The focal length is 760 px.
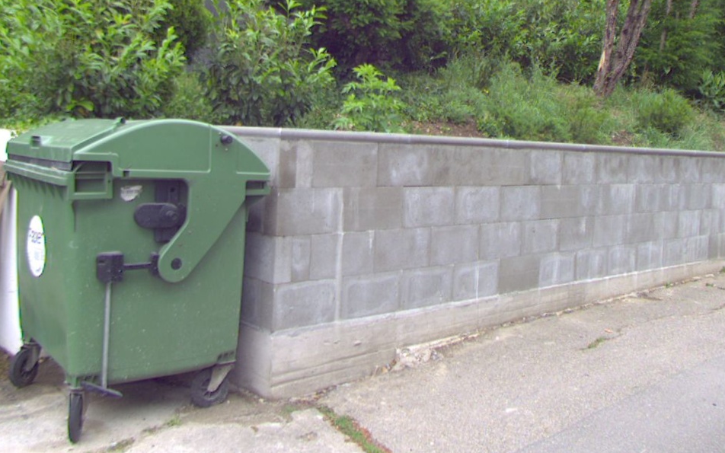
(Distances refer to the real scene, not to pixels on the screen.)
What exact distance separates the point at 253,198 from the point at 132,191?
667 mm

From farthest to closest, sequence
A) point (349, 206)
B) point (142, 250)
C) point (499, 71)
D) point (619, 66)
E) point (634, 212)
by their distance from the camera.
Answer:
point (619, 66) → point (499, 71) → point (634, 212) → point (349, 206) → point (142, 250)

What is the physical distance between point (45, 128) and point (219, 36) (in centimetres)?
193

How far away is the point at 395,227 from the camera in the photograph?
467 centimetres

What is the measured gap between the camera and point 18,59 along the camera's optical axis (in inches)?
178

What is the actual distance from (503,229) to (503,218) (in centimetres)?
8

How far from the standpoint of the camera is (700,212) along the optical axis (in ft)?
24.7

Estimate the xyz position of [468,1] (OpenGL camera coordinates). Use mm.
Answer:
(1491, 3028, -10430)

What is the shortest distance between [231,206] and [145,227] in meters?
0.42

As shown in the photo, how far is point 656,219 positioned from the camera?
22.7 ft

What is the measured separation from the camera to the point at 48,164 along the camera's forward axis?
3535mm

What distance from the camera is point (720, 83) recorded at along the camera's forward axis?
13595 mm

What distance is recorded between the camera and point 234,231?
3838 millimetres

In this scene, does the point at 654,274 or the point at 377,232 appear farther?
the point at 654,274

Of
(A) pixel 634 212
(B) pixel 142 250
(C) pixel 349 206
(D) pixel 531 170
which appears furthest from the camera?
(A) pixel 634 212

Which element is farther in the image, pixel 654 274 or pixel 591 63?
pixel 591 63

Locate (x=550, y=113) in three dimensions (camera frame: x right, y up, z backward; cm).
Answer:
(216, 125, -871)

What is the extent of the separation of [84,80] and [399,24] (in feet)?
10.6

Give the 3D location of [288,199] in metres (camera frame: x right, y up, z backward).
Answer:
(-0.40, 0.14, -4.07)

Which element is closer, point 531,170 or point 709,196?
point 531,170

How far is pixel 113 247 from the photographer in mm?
3366

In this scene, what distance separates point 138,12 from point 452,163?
2392 mm

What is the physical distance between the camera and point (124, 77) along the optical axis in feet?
15.4
